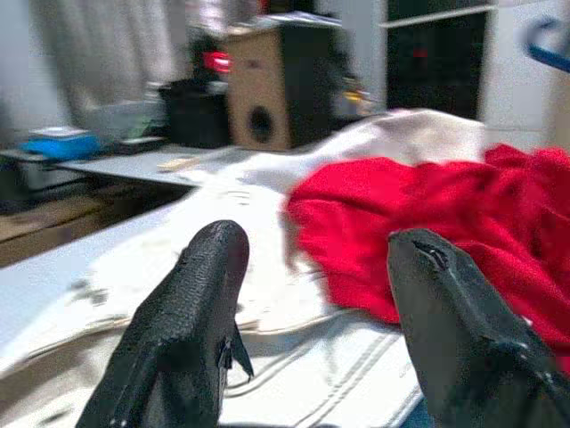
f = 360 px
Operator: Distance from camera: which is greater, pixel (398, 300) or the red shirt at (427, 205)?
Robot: the red shirt at (427, 205)
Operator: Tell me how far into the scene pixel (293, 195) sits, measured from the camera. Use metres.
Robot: 0.334 m
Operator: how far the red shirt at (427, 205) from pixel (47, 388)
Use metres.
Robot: 0.240 m
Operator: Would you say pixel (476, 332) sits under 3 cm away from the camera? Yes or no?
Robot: no
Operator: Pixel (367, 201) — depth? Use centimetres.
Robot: 29.2 cm
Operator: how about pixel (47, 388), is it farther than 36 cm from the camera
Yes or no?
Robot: no
